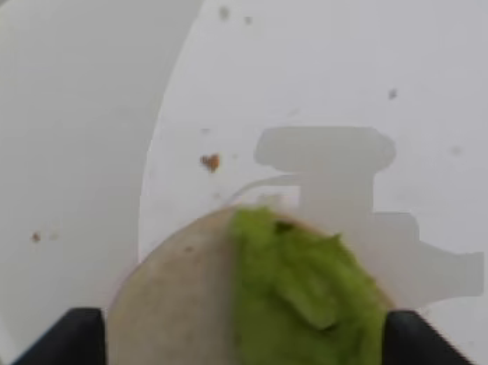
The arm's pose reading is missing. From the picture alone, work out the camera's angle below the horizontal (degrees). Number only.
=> 82
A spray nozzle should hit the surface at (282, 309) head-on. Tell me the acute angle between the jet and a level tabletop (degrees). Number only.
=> 88
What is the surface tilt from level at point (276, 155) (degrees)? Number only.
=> 2
